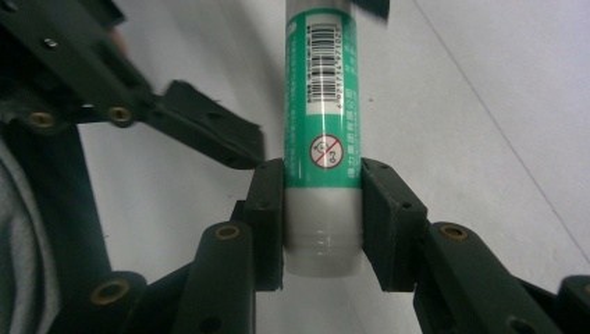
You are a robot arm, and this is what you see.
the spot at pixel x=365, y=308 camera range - 13 cm
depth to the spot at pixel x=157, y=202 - 16 cm
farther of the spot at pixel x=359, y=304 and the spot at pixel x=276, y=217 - the spot at pixel x=359, y=304
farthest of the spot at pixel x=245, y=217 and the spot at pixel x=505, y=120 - the spot at pixel x=505, y=120
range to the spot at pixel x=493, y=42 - 14 cm
